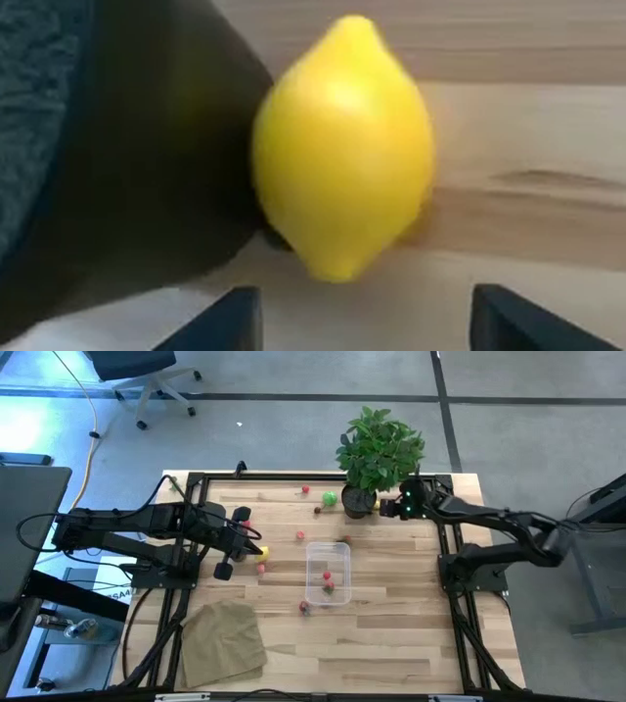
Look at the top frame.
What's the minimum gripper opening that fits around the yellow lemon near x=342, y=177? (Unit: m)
Around 0.048 metres, I'd say.
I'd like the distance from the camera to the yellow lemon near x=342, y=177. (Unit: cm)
Close to 15.1 centimetres.
